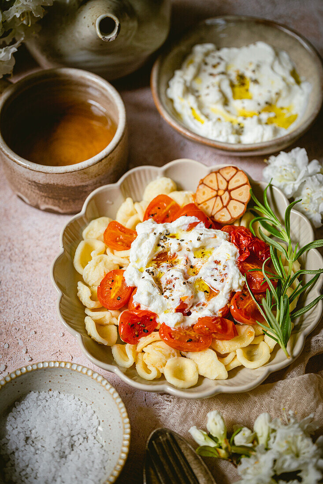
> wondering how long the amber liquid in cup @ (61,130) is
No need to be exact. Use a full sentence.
Judging from the image, the amber liquid in cup @ (61,130) is about 8 centimeters long.
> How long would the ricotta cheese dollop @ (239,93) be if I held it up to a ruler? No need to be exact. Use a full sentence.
The real-world length of the ricotta cheese dollop @ (239,93) comes to approximately 12 centimeters.
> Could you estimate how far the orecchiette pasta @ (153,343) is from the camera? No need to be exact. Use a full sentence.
The camera is separated from the orecchiette pasta @ (153,343) by 39 centimeters.
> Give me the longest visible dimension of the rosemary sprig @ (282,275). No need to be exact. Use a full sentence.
The length of the rosemary sprig @ (282,275) is about 11 centimeters.
